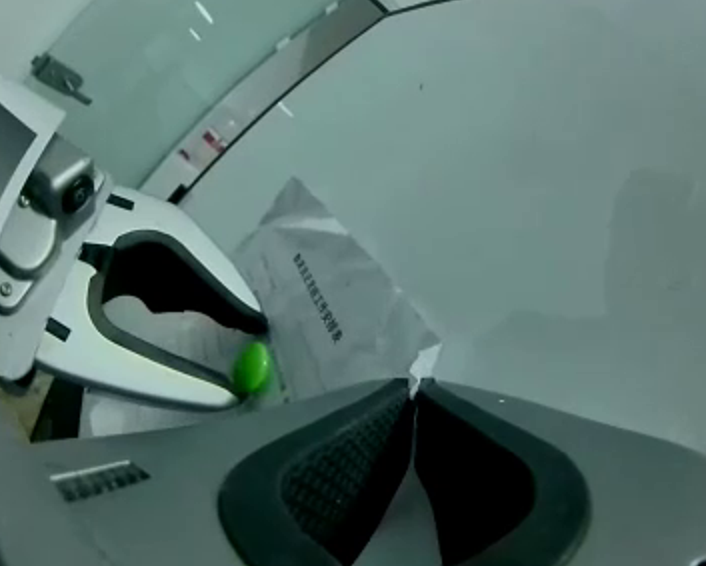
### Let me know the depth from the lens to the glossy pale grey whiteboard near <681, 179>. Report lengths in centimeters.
Its depth is about 7 centimeters.

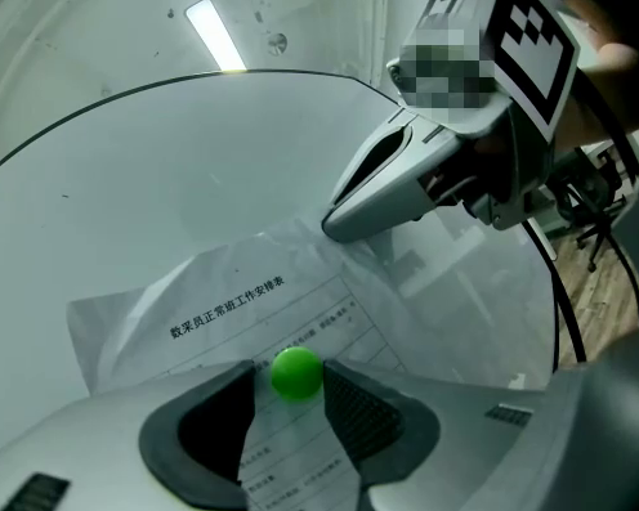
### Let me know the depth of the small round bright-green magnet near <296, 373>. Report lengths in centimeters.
Its depth is about 9 centimeters.

